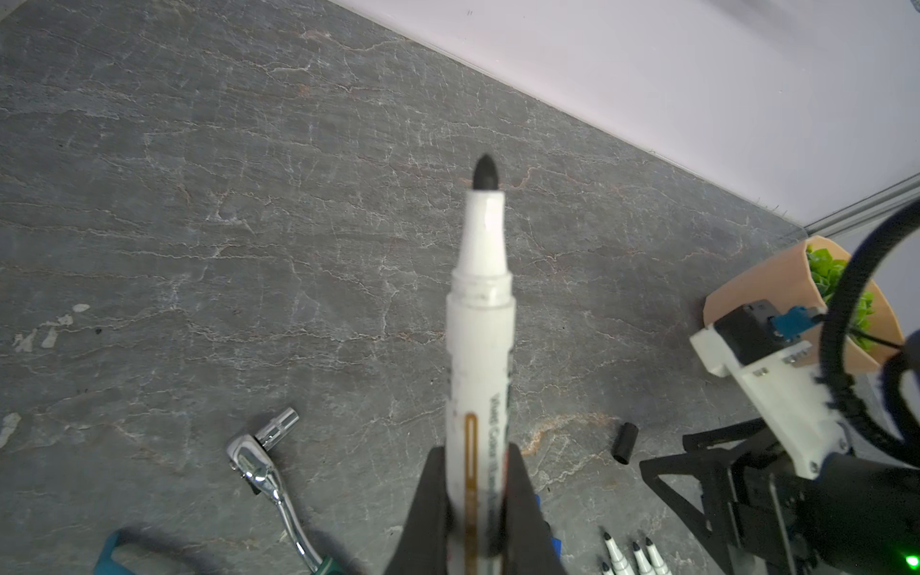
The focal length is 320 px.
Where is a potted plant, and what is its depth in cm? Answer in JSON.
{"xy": [797, 278], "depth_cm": 32.0}
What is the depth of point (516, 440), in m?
0.277
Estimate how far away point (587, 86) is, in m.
0.484
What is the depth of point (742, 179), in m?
0.587
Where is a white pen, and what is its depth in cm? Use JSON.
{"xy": [480, 300], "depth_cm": 5.6}
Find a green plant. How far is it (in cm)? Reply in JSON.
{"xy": [825, 266], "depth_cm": 32.5}
